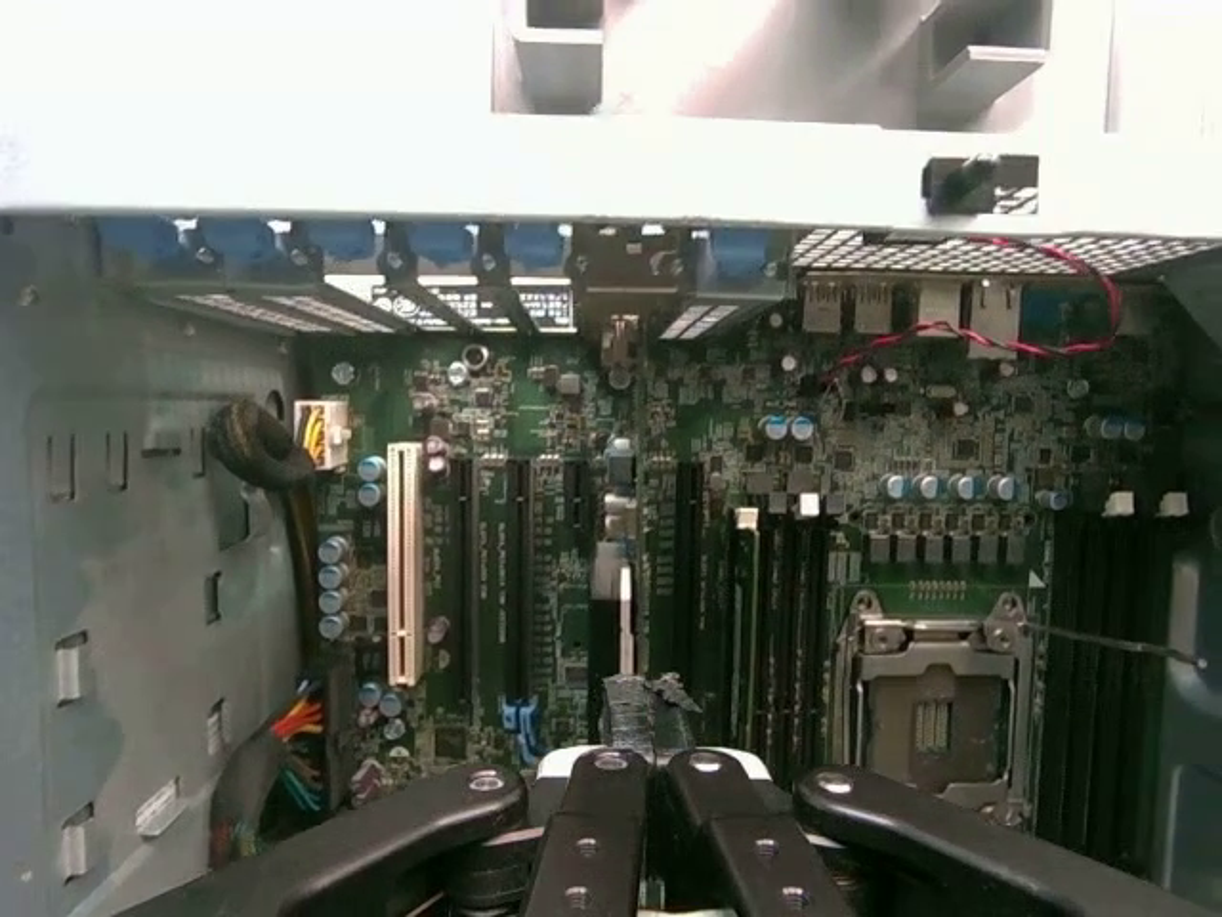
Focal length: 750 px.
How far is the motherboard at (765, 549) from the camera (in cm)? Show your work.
True size ≈ 27.4 cm
Edges: (320, 545), (1057, 552)
Apparent size = √((1057 - 320)² + (552 - 545)²) = 737 px
Distance = focal length · true size / apparent size = 750 · 27.4 / 737 = 27.9 cm
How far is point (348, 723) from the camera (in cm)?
26.9
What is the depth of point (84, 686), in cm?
16.0
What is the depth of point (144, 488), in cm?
18.2
